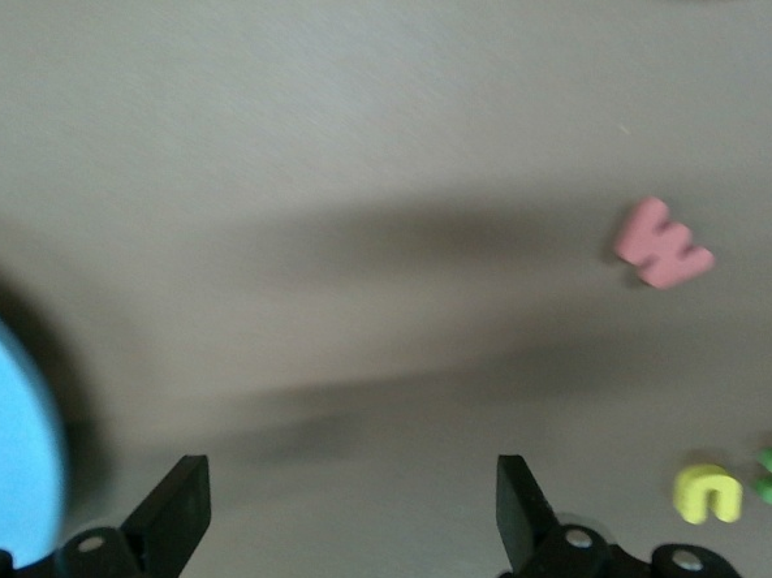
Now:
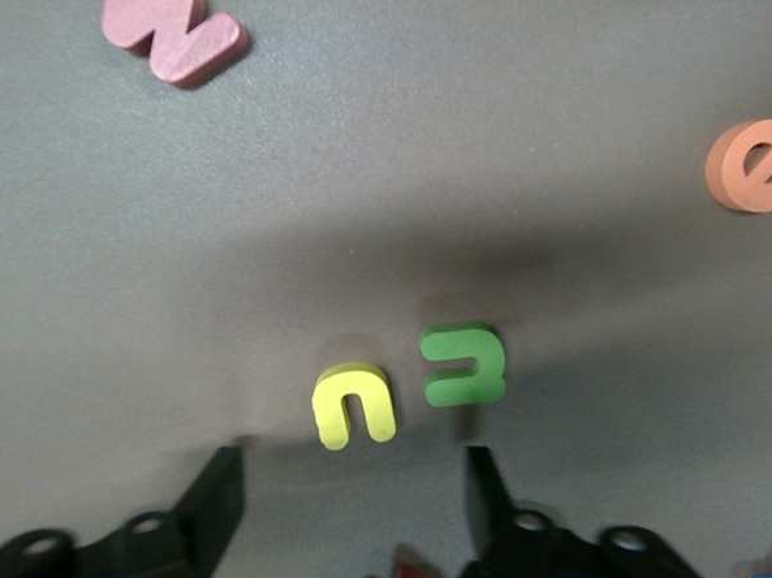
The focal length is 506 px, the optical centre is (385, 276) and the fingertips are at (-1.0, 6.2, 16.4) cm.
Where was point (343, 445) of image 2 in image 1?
[700, 522]
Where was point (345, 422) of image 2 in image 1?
[705, 506]
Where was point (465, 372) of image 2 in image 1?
out of view
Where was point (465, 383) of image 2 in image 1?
out of view
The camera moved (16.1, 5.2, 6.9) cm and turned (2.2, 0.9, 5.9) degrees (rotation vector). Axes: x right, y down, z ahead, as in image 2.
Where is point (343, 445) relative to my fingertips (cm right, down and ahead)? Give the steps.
Same point in image 1: (700, 522)
Lens distortion: small
Without the rotation = (700, 522) rotated by (-2.2, -0.9, -5.9) degrees = (719, 510)
Shift in x = 719 - 343 = 376 px
Pixels from centre = 719 - 385 = 334 px
Depth = (focal length * move right - pixels from centre * move ahead) / shift = (506 * 16.1 - 334 * 6.9) / 376 = (8146.6 - 2304.6) / 376 = 5842 / 376 = 15.5 cm
Right of the camera = (x - centre x) * depth / focal length = (343 - 385) * 15.5 / 506 = -1.3 cm
Down from the camera = (y - centre y) * depth / focal length = (445 - 276) * 15.5 / 506 = 5.2 cm
From the fingertips = (right, down, depth) - fingertips = (-1.3, 5.2, 15.5) - (-1.0, 6.2, 16.4) = (-0.3, -1.0, -0.9) cm
Is that point where the fingertips would close? maybe
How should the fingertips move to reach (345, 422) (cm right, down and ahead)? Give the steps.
Same point in image 1: (705, 506)
Lens distortion: small
Without the rotation = (705, 506) rotated by (-2.2, -0.9, -5.9) degrees = (722, 493)
Shift in x = 722 - 345 = 377 px
Pixels from centre = 722 - 385 = 337 px
Depth = (focal length * move right - pixels from centre * move ahead) / shift = (506 * 16.1 - 337 * 6.9) / 377 = (8146.6 - 2325.3) / 377 = 5821.3 / 377 = 15.4 cm
Right of the camera = (x - centre x) * depth / focal length = (345 - 385) * 15.4 / 506 = -1.2 cm
Down from the camera = (y - centre y) * depth / focal length = (422 - 276) * 15.4 / 506 = 4.4 cm
From the fingertips = (right, down, depth) - fingertips = (-1.2, 4.4, 15.4) - (-1.0, 6.2, 16.4) = (-0.2, -1.8, -1.0) cm
Is that point where the fingertips would close? no
